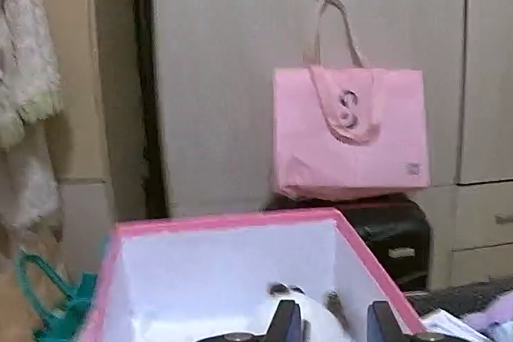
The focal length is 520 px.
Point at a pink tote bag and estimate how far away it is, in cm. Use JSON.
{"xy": [350, 130], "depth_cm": 106.5}
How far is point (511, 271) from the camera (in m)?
1.439
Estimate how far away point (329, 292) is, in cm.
50.5
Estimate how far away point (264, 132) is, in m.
1.154
